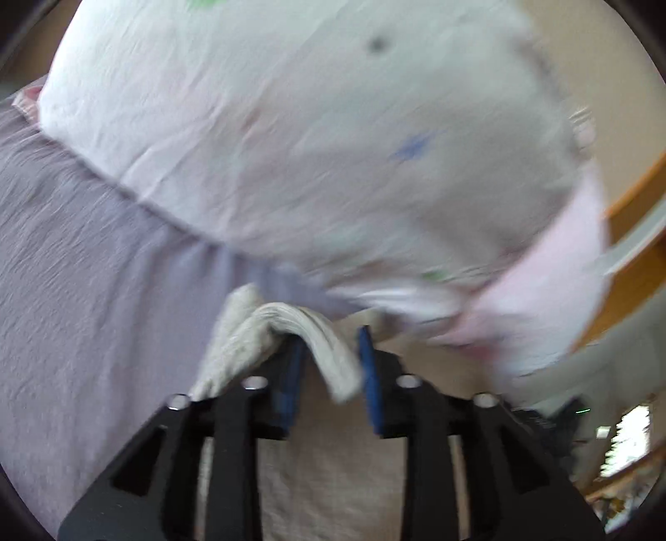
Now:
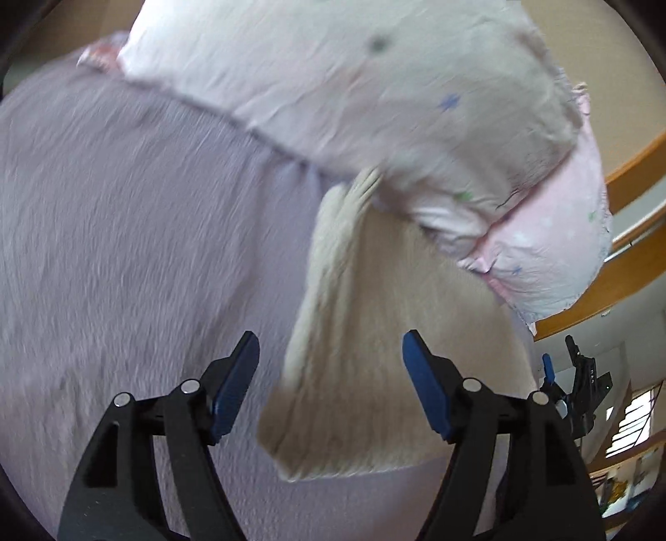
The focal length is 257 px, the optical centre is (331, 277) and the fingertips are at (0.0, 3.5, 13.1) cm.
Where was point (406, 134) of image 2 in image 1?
[344, 204]
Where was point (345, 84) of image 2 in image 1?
[236, 135]
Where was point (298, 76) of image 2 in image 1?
[172, 131]
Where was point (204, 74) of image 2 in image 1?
[87, 134]
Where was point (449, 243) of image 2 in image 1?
[416, 326]
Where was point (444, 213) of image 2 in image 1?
[408, 296]
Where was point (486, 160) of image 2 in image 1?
[469, 225]
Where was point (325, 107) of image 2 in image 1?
[214, 173]
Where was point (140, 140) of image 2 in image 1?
[27, 225]
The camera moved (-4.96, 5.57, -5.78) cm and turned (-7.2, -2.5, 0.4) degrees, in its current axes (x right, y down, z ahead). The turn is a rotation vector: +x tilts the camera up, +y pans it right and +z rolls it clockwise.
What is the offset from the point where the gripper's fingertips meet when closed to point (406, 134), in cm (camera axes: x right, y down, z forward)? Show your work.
Same point in image 1: (344, 204)
Lens distortion: too large to triangulate
Estimated depth ≈ 19.7 cm
Right of the camera ≈ 6.7 cm
Down from the camera ≈ -12.7 cm
From the fingertips = (right, down, depth) - fingertips = (6.7, -12.7, 19.7) - (0.0, 3.5, 13.1) = (6.7, -16.2, 6.6) cm
Is that point where the fingertips would close? no
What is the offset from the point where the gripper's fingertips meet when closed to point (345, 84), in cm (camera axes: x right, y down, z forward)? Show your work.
Same point in image 1: (236, 135)
Lens distortion: too large to triangulate
Estimated depth ≈ 16.0 cm
Right of the camera ≈ 1.1 cm
Down from the camera ≈ -15.1 cm
From the fingertips = (right, down, depth) - fingertips = (1.1, -15.1, 16.0) - (0.0, 3.5, 13.1) = (1.1, -18.6, 2.9) cm
Is that point where the fingertips would close? no
